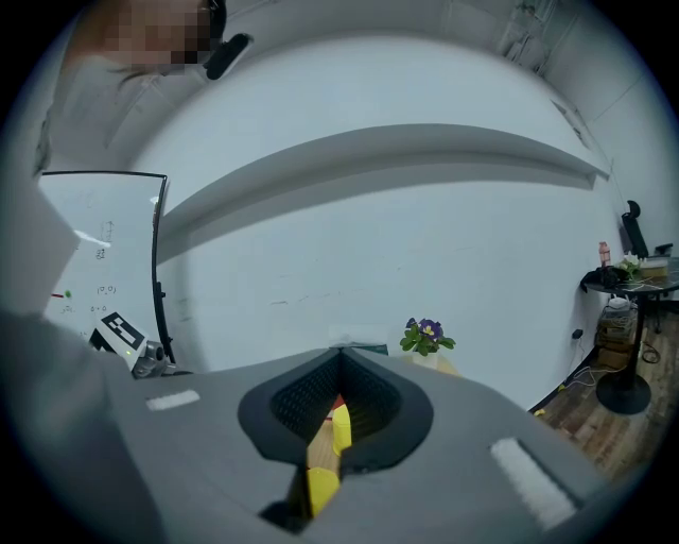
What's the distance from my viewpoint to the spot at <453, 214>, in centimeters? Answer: approximately 51.9 centimeters
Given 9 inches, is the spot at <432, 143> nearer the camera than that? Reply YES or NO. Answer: NO
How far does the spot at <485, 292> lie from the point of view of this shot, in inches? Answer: approximately 19.0 inches
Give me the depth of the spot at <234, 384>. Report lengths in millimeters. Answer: approximately 54 millimeters
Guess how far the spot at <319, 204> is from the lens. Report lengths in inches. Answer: approximately 22.9 inches
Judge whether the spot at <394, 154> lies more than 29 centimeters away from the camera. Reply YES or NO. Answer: YES
